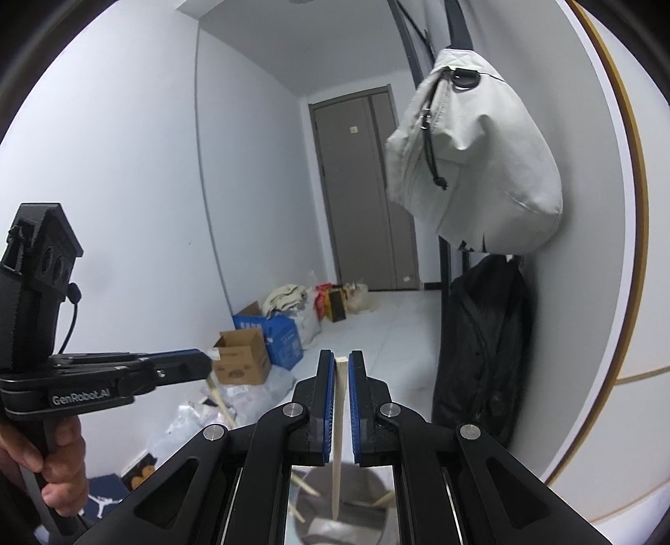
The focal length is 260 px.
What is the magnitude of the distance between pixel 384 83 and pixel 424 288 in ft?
6.625

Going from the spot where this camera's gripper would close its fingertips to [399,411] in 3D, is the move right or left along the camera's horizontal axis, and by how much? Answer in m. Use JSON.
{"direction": "right", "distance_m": 0.019}

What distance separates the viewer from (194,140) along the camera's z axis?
1.039 m

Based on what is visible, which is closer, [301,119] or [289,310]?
[289,310]

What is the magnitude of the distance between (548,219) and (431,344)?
1382mm

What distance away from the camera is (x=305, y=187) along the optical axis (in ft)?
7.274

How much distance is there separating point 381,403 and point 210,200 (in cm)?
143.8

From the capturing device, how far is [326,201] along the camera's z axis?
2.405 meters

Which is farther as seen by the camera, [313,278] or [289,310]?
[313,278]

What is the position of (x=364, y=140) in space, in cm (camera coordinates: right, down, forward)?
(19.8, -137.6, 208.6)

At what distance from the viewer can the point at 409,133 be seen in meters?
0.216

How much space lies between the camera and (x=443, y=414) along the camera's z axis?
1.283 ft

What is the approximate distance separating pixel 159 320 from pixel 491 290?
1.182 meters

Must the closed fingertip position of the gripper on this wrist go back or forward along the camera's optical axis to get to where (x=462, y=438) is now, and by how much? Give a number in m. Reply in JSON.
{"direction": "back", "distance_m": 0.064}

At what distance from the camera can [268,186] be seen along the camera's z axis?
171.1 cm

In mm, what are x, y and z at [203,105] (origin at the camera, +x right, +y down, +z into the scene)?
(-803, -1061, 1042)

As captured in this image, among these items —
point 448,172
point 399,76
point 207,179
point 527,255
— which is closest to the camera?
point 448,172

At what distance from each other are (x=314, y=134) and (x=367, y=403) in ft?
8.596

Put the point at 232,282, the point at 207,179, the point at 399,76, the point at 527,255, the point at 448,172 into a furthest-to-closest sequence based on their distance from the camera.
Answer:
the point at 399,76
the point at 232,282
the point at 207,179
the point at 527,255
the point at 448,172

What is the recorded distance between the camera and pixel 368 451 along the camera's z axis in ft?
0.224

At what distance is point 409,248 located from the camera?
91.40 inches

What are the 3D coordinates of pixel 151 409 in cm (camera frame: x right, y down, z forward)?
(-82.7, 51.6, 79.9)

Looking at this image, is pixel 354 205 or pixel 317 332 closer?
pixel 317 332

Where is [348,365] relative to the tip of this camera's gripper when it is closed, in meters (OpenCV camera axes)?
(0.002, -0.001, -0.012)

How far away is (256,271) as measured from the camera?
159.0 cm

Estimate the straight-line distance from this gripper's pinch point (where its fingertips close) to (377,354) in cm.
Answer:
140.5

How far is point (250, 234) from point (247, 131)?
74.9 centimetres
